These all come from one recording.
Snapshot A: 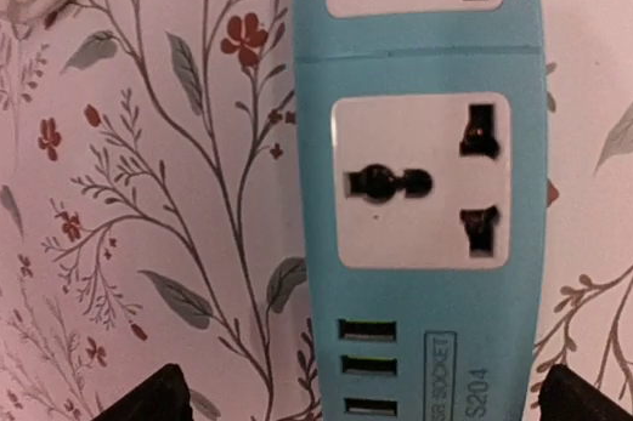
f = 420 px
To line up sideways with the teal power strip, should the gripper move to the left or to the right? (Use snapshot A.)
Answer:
right
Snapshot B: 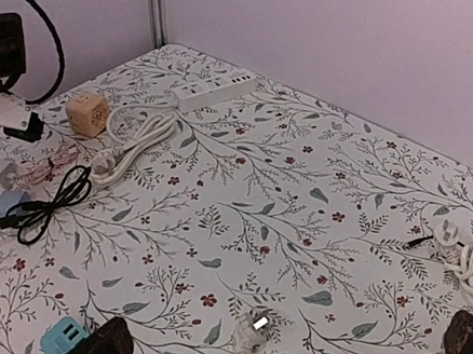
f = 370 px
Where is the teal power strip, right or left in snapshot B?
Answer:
left
